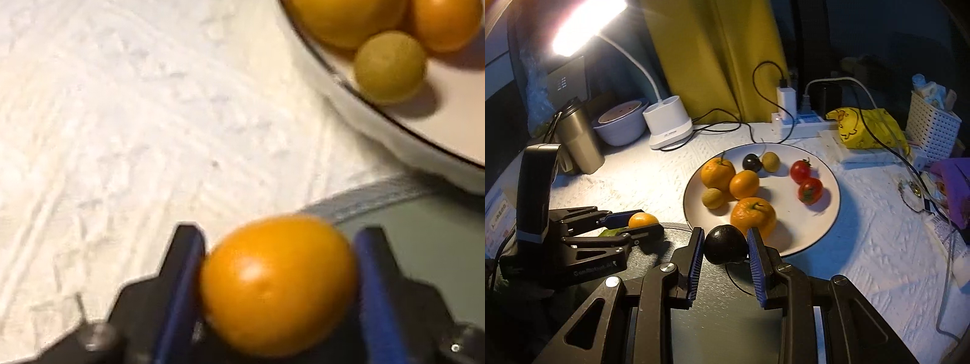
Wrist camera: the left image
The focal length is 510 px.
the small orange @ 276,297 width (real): 3.4 cm.
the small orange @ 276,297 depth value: 9.8 cm.
